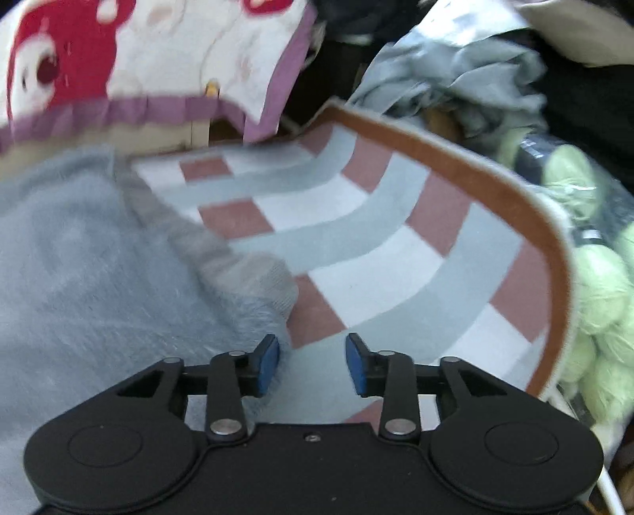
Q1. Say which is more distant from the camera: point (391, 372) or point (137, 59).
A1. point (137, 59)

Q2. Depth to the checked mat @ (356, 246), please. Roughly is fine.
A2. approximately 0.31 m

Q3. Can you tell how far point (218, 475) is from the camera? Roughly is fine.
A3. approximately 0.04 m

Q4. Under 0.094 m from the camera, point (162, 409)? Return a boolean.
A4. true

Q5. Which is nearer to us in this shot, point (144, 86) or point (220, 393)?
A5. point (220, 393)

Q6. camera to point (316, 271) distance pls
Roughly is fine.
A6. approximately 0.28 m

